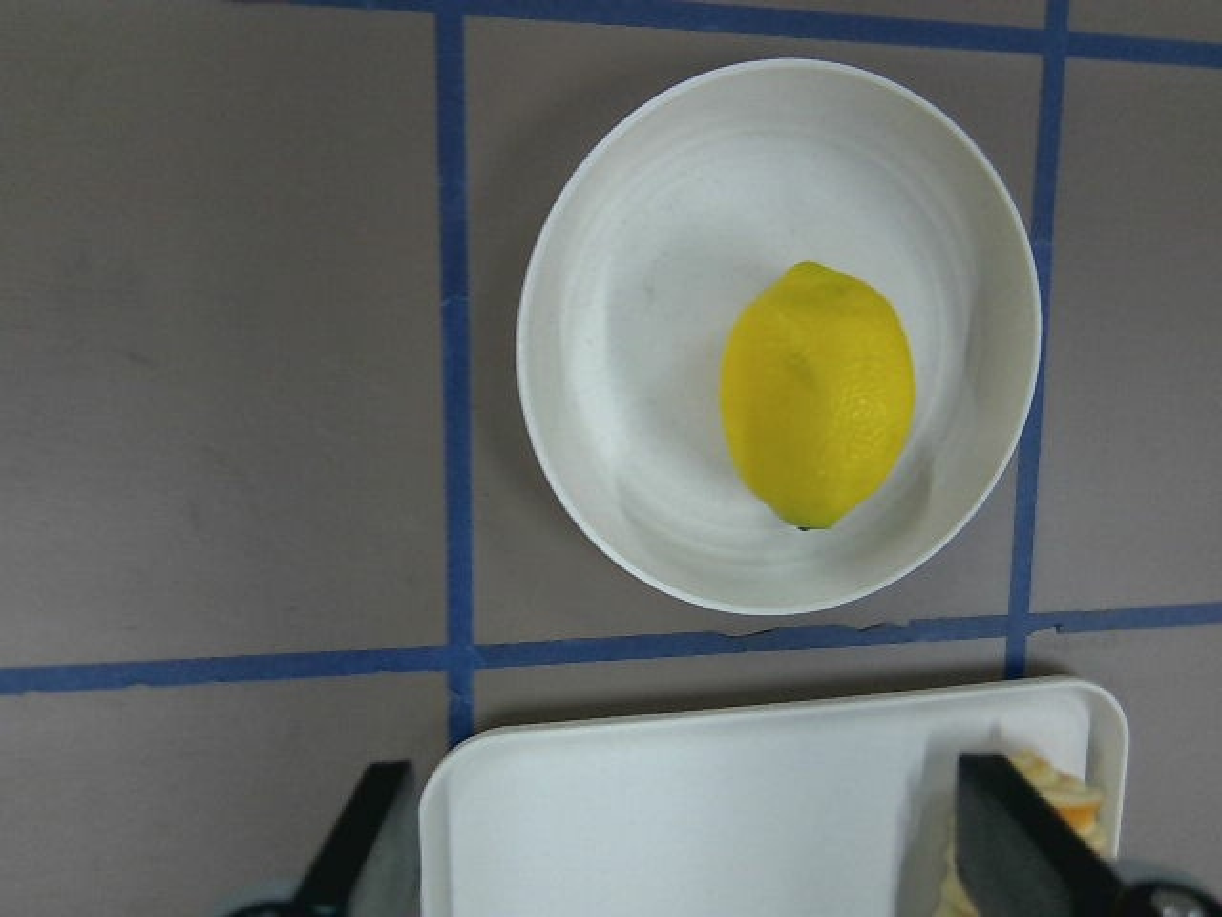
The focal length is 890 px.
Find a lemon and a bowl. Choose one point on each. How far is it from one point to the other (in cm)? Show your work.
Lemon: at (816, 363), depth ≈ 28.2 cm
Bowl: at (760, 167), depth ≈ 32.9 cm
Gap in the image plane ≈ 7.9 cm
Depth gap = 32.9 - 28.2 = 4.7 cm
Distance = √(gap in the image plane² + depth gap²) = √(7.9² + 4.7²) = 9.2 cm
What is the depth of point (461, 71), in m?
0.310
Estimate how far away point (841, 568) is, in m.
0.350
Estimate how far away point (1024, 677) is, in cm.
39.0
